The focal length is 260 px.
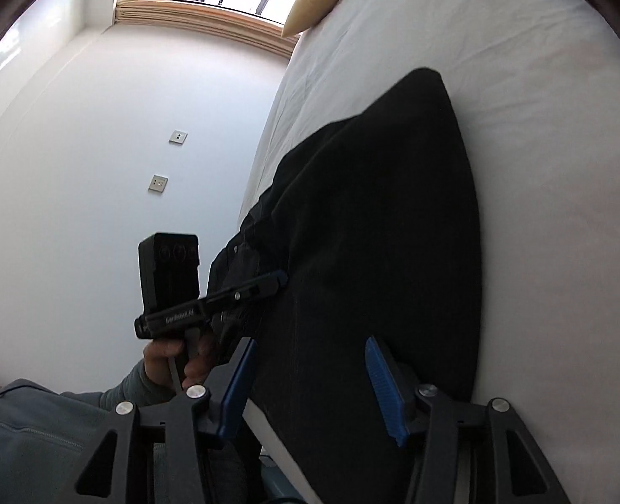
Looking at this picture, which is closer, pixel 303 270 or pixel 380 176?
pixel 380 176

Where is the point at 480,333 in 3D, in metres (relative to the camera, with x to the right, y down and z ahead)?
(0.071, 0.033, 0.087)

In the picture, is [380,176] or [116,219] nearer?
[380,176]

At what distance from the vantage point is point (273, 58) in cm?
212.8

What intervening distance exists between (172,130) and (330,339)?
1718mm

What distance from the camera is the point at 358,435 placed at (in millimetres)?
118

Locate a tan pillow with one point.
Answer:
(310,7)

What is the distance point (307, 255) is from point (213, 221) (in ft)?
4.125

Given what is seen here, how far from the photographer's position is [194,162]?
1.380 metres

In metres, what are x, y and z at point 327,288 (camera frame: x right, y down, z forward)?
(0.012, 0.025, 0.179)

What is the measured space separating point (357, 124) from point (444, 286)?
118 millimetres

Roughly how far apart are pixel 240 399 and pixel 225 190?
58.53 inches

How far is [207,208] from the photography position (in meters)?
1.350

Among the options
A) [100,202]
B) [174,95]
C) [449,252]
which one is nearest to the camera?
[449,252]

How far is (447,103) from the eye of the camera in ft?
0.345

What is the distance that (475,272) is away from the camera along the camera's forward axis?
96 mm

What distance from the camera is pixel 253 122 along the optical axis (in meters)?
1.696

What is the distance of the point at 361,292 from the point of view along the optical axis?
0.508ft
